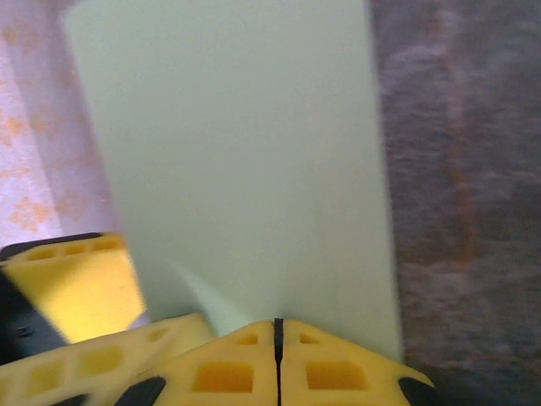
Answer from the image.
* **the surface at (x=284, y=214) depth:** 0.083 m
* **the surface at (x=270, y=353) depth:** 0.073 m
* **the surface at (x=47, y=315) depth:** 0.148 m
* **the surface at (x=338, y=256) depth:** 0.076 m
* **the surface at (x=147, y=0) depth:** 0.087 m
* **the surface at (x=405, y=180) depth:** 0.059 m
